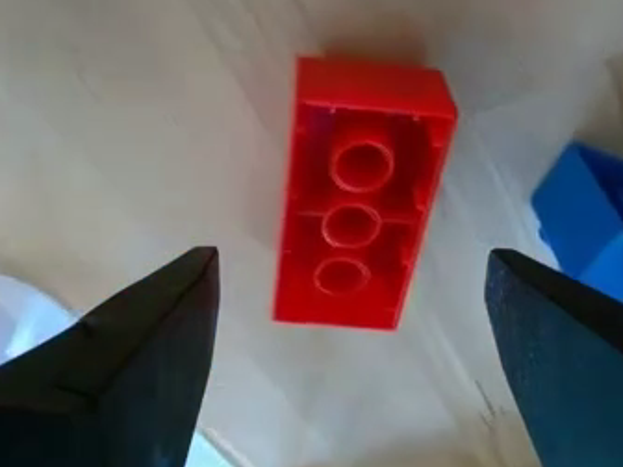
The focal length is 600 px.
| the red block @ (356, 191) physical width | 3.1 cm. |
